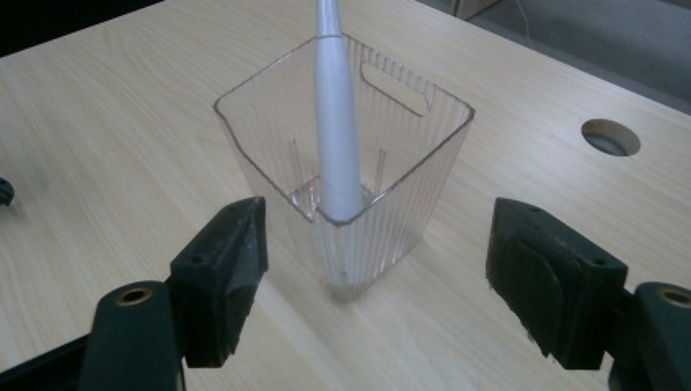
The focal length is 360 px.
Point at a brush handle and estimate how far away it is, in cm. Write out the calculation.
Position in the image: (338, 123)
Endpoints: (316, 111), (354, 109)
Size in pixels = sqrt((354 - 316)**2 + (111 - 109)**2) = 38 px
Physical size ~ 2.2 cm
Depth = focal length * physical size / size in pixels = 360 * 2.2 / 38 = 20.8 cm
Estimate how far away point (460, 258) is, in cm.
25.2
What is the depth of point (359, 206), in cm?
22.2
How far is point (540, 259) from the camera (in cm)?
7.6
